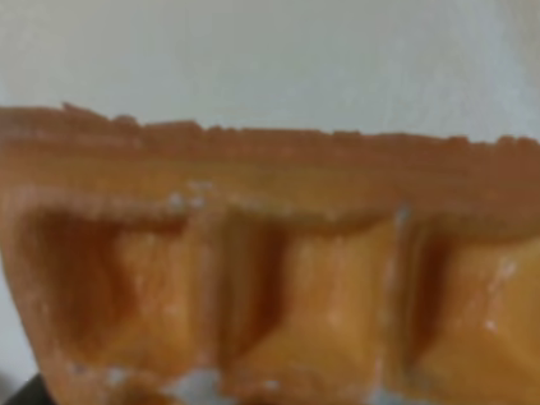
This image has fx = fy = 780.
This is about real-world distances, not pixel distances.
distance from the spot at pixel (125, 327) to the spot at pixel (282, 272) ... 1.8 centimeters
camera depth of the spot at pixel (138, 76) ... 24.9 centimeters
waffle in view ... Yes
